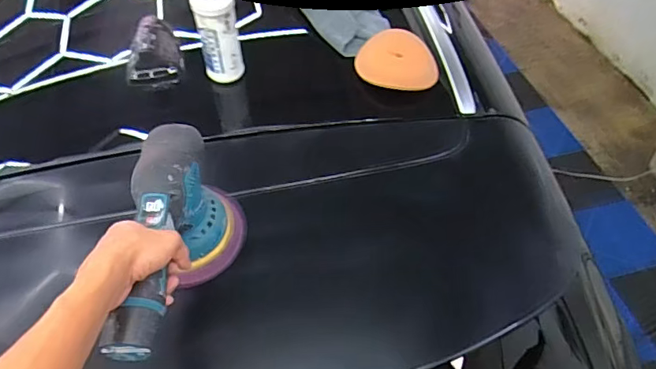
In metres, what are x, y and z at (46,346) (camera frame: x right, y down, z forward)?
(-0.190, 0.109, 0.330)

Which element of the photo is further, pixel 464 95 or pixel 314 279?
pixel 464 95

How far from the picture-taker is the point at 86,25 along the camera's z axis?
2.17 meters

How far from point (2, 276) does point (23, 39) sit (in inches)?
45.27

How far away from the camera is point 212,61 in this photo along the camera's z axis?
0.78m

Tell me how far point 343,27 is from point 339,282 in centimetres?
49.1

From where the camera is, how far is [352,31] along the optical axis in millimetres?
873

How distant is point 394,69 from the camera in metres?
0.81

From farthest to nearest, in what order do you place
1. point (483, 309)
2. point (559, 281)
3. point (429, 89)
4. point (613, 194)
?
point (613, 194)
point (429, 89)
point (559, 281)
point (483, 309)

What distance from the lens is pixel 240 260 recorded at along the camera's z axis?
64.9 centimetres

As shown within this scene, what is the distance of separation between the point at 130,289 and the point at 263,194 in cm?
24.1

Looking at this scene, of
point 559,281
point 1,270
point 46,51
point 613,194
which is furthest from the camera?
point 613,194

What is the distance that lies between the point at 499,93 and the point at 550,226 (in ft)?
1.00

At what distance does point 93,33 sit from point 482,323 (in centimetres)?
218.1

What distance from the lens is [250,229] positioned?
65.2 cm

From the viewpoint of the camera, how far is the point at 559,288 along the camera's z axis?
647 mm

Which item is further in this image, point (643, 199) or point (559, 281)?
point (643, 199)

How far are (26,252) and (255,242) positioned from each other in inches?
36.00

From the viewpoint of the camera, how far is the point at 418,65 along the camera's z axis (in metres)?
0.81

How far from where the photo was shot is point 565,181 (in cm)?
246.0

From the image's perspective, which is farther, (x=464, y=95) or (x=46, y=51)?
(x=46, y=51)

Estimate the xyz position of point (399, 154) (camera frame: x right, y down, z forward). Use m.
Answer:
(0.108, -0.046, 0.740)

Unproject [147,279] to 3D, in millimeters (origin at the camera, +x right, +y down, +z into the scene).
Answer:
(-171, 90, 463)
